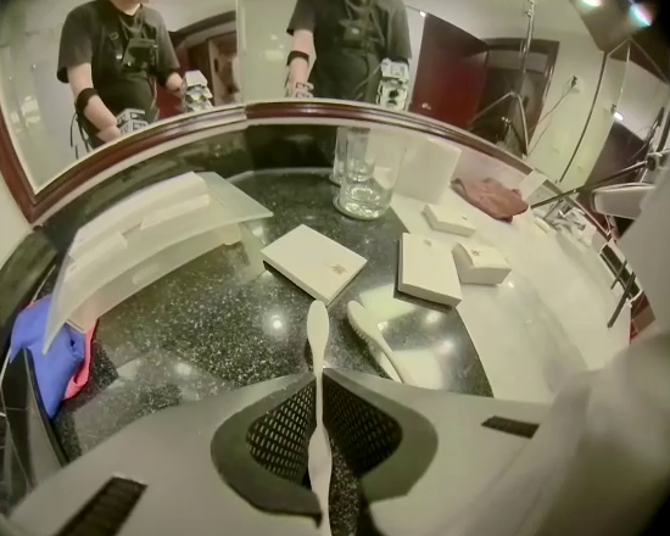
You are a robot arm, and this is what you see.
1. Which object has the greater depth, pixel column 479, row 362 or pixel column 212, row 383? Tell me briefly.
Pixel column 479, row 362 is the more distant one.
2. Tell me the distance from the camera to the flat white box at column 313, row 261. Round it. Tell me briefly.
It's roughly 17 centimeters from the lens.
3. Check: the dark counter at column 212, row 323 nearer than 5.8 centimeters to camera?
no
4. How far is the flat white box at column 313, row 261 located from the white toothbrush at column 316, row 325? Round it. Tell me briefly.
Approximately 6 centimeters.
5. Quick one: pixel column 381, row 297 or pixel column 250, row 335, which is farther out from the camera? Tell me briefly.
Pixel column 381, row 297 is the more distant one.
